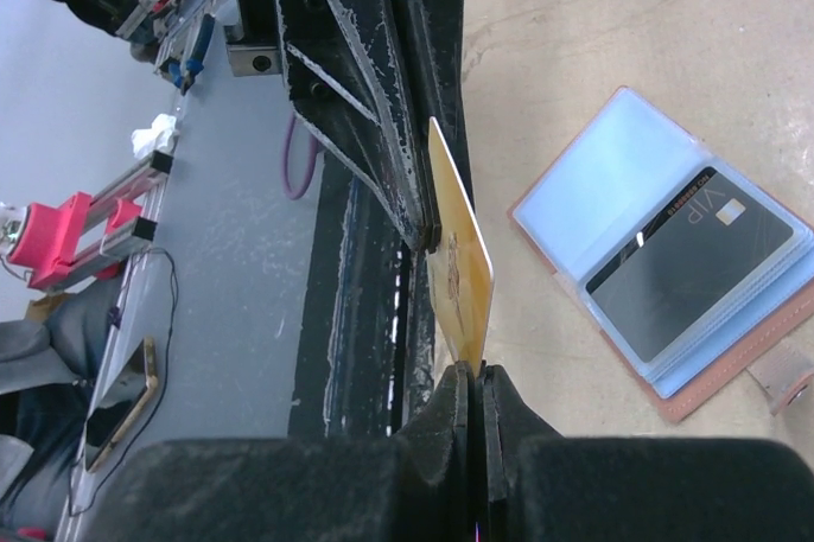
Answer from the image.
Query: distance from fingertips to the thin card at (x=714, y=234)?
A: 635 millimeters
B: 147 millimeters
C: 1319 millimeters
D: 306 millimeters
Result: B: 147 millimeters
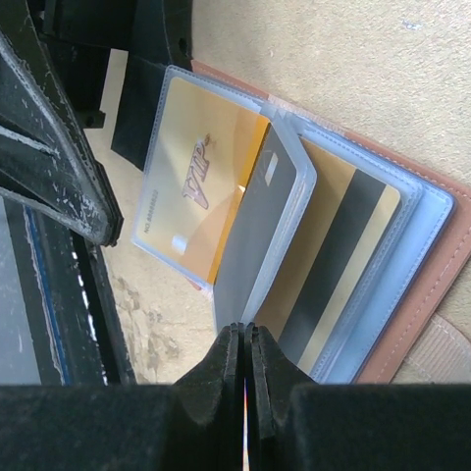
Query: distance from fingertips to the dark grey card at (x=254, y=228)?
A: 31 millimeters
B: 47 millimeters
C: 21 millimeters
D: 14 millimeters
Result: B: 47 millimeters
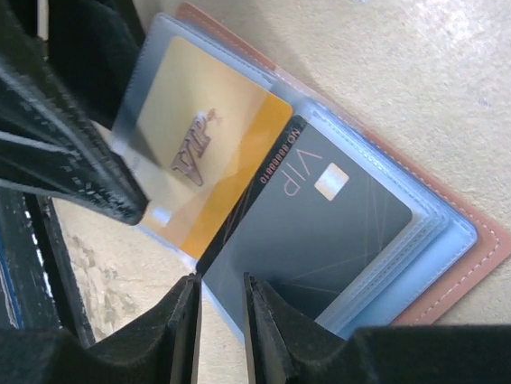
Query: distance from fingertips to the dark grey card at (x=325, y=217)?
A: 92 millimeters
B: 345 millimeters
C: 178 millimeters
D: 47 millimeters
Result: D: 47 millimeters
